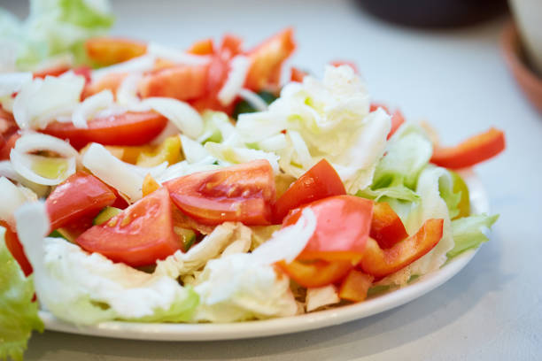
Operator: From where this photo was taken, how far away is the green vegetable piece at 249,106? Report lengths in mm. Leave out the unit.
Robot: 533
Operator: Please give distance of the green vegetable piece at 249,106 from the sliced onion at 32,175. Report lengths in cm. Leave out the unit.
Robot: 14.8
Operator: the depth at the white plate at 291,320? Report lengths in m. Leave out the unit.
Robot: 0.385
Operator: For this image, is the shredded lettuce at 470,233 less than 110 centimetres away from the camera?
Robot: Yep.
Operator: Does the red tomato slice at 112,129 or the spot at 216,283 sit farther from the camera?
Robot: red tomato slice at 112,129
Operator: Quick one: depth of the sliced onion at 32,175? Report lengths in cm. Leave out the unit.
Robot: 44.0
